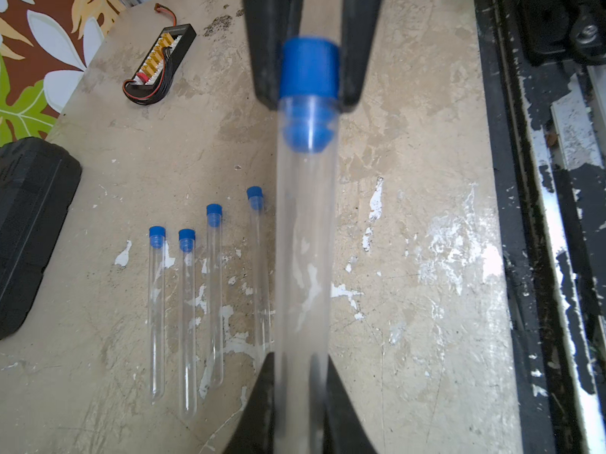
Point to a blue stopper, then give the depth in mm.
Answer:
[308,68], 57 mm

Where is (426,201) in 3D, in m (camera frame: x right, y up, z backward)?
(0.106, 0.021, -0.224)

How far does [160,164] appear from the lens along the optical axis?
0.34 metres

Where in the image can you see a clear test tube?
(304, 255)

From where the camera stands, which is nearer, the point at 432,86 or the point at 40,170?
the point at 432,86

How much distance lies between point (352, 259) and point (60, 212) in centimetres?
41.0

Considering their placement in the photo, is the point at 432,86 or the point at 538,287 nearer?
the point at 538,287

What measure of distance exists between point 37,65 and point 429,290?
0.74 metres

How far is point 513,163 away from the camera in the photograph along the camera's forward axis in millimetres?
233

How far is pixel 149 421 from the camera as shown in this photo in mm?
223

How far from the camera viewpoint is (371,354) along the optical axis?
7.65 inches

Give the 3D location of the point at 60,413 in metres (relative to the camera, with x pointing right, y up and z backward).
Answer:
(-0.241, -0.174, -0.250)

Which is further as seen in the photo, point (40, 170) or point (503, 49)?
point (40, 170)

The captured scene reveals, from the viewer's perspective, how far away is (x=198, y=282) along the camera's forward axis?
25.9 centimetres

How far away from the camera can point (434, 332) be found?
188 mm

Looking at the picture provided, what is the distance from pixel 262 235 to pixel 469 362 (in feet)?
0.62

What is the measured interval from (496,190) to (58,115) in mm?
751

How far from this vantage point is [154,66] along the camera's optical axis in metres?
0.41

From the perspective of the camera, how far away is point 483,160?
0.22m
